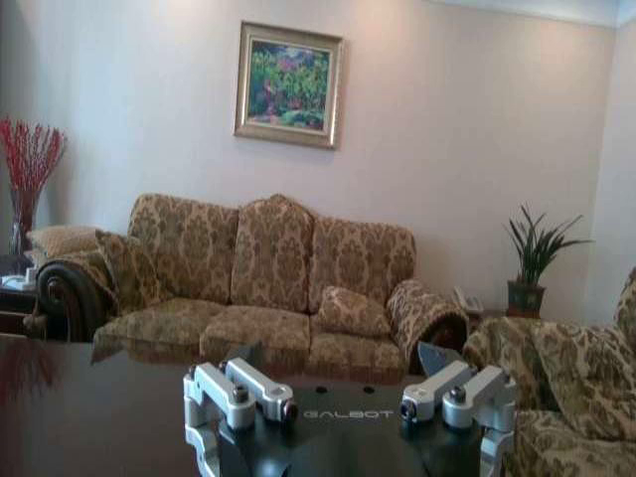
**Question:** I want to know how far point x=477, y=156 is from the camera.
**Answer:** approx. 262.5 centimeters

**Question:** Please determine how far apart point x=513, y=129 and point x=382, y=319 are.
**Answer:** approx. 179.2 centimeters

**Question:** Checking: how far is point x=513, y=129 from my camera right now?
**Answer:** approx. 263.0 centimeters

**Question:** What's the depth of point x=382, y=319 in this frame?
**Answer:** approx. 184.2 centimeters

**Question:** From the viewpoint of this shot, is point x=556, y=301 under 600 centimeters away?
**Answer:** yes

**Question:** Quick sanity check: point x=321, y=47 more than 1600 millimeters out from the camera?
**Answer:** yes

